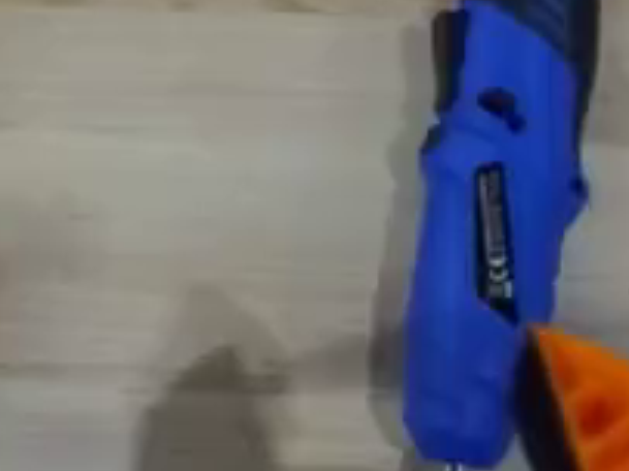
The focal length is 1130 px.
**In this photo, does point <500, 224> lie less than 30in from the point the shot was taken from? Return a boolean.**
true

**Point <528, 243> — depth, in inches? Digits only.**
14.3

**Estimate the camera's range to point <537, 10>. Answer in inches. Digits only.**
15.0

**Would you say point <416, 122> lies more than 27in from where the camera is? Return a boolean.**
false

